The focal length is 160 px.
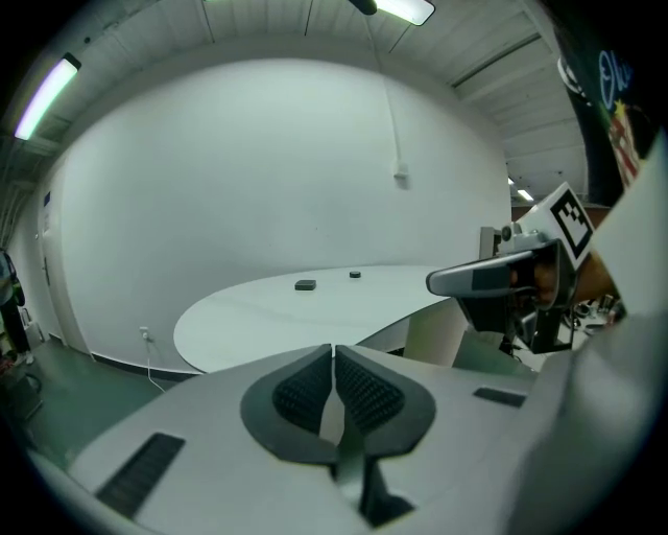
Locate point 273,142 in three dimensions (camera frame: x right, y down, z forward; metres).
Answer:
(-0.273, -0.588, 0.592)

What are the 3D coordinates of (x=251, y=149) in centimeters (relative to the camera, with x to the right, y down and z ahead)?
(-37.6, -54.9, 57.6)

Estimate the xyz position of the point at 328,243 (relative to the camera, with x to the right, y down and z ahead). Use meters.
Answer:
(-0.021, -0.122, 0.766)

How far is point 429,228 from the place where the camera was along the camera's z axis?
0.88 metres

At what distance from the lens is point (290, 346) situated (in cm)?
26.6

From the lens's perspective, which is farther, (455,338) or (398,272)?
(398,272)

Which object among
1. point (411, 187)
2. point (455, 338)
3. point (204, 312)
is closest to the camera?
point (204, 312)

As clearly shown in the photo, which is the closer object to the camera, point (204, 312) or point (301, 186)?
point (204, 312)

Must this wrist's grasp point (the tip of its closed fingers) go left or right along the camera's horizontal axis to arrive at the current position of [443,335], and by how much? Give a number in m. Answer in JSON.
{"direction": "right", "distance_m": 0.447}

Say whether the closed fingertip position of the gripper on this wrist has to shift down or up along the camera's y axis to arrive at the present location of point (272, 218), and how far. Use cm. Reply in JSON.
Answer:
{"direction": "up", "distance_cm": 28.3}

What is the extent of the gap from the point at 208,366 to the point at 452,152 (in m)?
1.56

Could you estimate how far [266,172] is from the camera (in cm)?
62.2

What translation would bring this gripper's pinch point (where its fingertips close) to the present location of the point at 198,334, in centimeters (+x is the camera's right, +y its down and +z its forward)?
(-30.2, 9.2, 15.9)

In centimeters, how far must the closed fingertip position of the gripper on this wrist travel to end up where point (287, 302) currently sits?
36.4

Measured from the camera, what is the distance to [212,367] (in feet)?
0.64

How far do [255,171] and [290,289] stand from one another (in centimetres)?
56.1

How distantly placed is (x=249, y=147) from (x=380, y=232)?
77.4 cm

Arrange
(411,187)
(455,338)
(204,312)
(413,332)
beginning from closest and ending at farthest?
(204,312)
(455,338)
(413,332)
(411,187)

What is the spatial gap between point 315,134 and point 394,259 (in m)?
0.78

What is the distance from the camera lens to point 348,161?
0.69m

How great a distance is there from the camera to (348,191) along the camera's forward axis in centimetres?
72.6

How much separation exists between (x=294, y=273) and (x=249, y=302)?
1.103 feet

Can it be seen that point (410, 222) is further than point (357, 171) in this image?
Yes

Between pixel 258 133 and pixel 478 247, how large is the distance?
5.635 feet

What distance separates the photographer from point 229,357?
0.731ft

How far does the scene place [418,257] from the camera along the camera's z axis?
2.966ft

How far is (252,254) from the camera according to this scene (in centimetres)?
69.5
